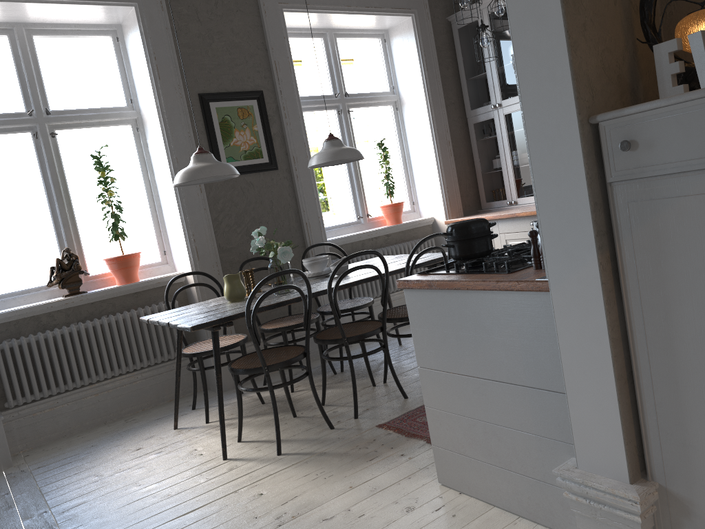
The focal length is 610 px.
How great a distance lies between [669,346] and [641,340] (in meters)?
0.08

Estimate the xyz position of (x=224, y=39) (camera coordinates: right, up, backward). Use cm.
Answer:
(-115, 168, -456)

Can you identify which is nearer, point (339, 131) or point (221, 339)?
point (221, 339)

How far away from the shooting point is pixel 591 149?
1590mm

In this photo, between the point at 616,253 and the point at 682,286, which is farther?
the point at 616,253

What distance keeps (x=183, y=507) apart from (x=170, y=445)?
2.93ft

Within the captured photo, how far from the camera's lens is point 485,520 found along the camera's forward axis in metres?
2.16

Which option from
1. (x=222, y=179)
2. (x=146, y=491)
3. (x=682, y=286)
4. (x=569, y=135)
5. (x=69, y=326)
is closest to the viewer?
(x=682, y=286)

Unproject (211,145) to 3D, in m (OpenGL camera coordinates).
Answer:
(-1.23, 0.87, -4.47)

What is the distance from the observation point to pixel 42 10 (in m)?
3.96

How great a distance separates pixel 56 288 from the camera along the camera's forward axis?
4.20m

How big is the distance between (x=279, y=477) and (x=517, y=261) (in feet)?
5.00

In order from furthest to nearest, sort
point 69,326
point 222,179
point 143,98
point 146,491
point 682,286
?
point 143,98, point 69,326, point 222,179, point 146,491, point 682,286

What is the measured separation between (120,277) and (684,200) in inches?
150

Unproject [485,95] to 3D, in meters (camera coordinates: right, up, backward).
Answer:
(1.00, 1.59, -5.72)

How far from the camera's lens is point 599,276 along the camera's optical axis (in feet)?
5.30

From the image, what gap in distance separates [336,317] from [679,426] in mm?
2059

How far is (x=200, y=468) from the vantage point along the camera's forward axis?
3.10 m

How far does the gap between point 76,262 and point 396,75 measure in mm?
3415

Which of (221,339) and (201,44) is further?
(201,44)

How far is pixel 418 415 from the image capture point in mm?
3266

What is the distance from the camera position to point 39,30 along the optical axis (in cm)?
419

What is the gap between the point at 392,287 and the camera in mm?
5589
